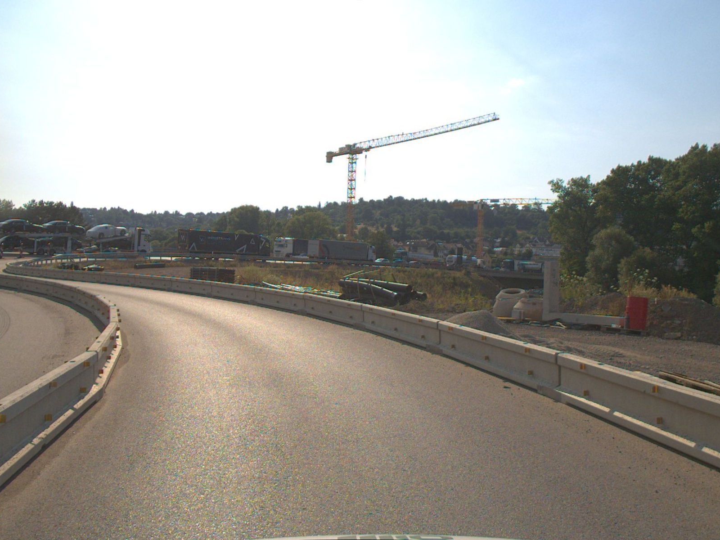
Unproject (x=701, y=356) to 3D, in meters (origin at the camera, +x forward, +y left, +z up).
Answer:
(13.76, -6.45, -1.55)

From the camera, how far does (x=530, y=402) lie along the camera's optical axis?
26.7 feet

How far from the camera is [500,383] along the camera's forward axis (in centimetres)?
930

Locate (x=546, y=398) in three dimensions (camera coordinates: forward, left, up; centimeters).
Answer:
(828, -212, -139)

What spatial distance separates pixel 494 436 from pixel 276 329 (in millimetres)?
9580

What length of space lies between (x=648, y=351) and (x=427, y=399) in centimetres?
806

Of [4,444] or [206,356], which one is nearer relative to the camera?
[4,444]

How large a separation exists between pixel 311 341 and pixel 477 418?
6.80m

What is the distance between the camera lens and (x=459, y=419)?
7.24m

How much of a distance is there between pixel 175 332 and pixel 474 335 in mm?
7409

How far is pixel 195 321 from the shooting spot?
18.0 m

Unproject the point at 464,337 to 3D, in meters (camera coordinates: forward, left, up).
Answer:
(11.31, -1.62, -1.01)

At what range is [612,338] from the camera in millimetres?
17562

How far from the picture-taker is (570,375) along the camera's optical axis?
26.9 ft

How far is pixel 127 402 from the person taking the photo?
8.06 metres

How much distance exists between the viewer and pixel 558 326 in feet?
70.4

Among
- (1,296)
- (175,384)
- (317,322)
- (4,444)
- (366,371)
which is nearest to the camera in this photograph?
(4,444)

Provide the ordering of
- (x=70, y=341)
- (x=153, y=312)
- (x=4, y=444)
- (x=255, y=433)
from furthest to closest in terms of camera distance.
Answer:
(x=153, y=312) > (x=70, y=341) > (x=255, y=433) > (x=4, y=444)

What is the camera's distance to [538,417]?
7308 millimetres

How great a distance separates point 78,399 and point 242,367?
3.50 m

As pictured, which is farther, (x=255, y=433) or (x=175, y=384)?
(x=175, y=384)

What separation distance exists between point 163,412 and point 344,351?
512 centimetres

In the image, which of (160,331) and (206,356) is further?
(160,331)
